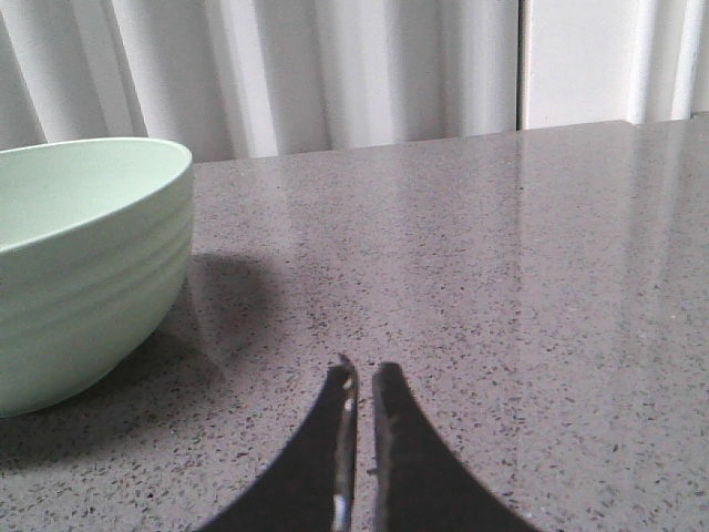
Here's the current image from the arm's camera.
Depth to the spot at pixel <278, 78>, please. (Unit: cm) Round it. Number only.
63
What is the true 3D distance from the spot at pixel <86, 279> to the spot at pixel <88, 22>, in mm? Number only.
549
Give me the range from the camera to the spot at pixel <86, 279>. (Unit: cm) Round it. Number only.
21
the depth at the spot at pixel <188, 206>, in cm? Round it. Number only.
26
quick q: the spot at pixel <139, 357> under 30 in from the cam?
Yes
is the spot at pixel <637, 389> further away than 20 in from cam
No
